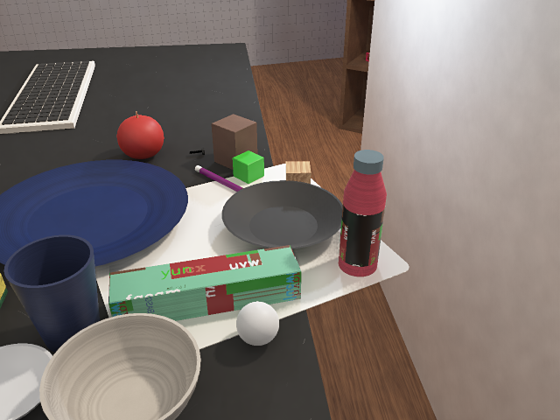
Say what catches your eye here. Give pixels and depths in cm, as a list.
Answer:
- plate (94,207): 70.3 cm
- block (233,138): 76.8 cm

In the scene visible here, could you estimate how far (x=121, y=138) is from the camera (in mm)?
796

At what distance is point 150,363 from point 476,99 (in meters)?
0.677

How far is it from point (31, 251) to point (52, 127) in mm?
497

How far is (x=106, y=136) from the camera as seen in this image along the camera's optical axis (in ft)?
2.955

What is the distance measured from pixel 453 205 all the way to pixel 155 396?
27.87 inches

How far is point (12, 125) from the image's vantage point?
90.7 centimetres

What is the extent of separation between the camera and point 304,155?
2.188m

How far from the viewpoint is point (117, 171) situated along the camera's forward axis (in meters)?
0.770

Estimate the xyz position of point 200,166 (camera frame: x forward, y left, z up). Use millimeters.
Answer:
(810, 124, 68)

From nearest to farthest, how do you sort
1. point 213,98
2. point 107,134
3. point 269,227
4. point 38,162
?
point 269,227
point 38,162
point 107,134
point 213,98

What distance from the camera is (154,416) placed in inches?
17.13

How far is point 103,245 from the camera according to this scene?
63.2cm

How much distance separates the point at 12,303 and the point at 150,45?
2640mm

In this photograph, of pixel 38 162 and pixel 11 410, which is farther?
pixel 38 162

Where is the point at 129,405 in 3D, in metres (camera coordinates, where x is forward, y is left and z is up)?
(0.444, 0.130, -0.168)

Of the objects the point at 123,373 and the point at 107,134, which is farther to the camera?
the point at 107,134

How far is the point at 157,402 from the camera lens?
1.466 feet
